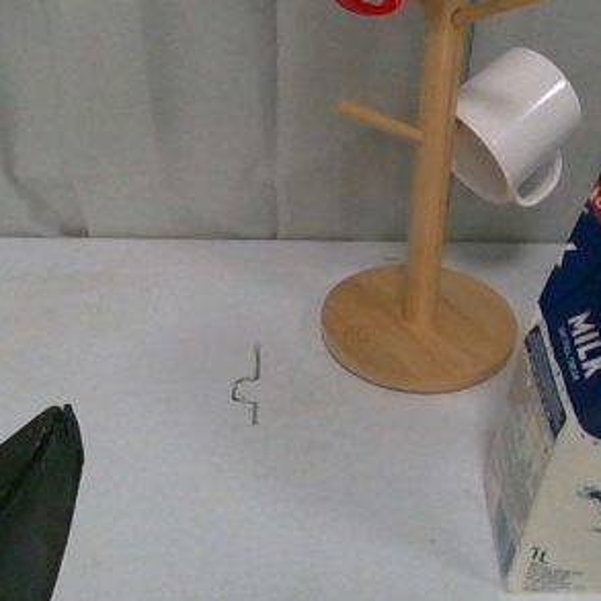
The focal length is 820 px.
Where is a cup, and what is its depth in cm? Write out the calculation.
Position in the image: (519, 107)
Edge pixels: (487, 200), (537, 53)
Size in pixels = √((537 − 487)² + (200 − 53)²) = 155 px
Physical size ≈ 9.1 cm
Distance = focal length × physical size ÷ size in pixels = 820 × 9.1 ÷ 155 = 48.1 cm
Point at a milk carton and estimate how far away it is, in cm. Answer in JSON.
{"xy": [587, 466], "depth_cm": 31.3}
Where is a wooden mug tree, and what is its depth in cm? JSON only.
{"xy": [419, 327], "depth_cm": 51.8}
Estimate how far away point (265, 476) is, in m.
0.43
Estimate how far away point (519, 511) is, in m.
0.36
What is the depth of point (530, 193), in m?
0.51
